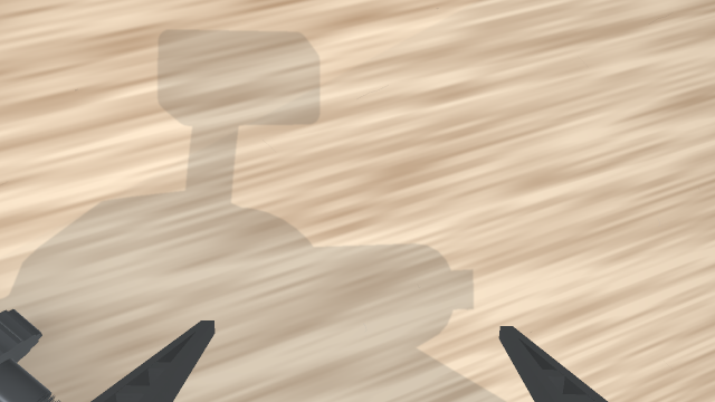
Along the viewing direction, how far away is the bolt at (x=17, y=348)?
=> 144 mm.
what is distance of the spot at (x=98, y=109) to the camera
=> 170 mm.
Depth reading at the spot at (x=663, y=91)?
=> 216 mm.
